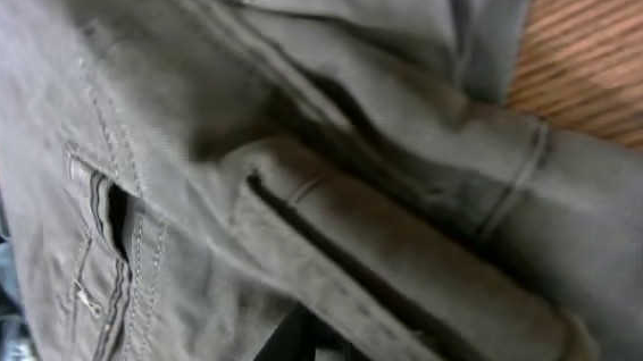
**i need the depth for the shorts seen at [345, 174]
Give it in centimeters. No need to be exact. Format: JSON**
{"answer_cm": 9}

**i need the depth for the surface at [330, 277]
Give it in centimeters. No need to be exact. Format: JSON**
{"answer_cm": 8}

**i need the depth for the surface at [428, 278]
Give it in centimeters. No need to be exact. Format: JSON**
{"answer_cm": 7}

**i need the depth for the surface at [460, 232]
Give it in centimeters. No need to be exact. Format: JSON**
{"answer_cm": 9}

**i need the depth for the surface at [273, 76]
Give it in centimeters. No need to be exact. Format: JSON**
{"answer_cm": 11}

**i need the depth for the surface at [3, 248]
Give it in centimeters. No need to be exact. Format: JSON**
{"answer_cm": 34}

